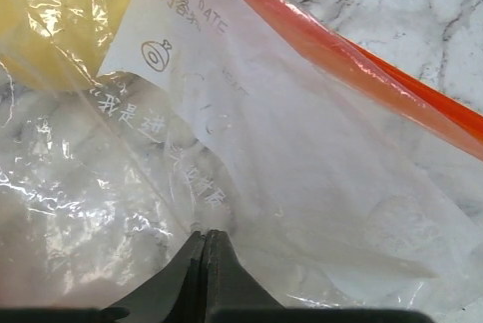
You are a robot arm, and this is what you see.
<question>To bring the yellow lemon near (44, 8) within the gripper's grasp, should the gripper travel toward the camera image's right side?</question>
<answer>no</answer>
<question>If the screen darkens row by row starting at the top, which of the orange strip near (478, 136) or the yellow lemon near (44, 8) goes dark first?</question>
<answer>the yellow lemon</answer>
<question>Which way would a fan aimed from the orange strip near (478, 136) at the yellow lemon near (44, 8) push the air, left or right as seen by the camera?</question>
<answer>left</answer>
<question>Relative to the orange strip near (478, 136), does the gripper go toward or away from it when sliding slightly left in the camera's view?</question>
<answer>away from</answer>
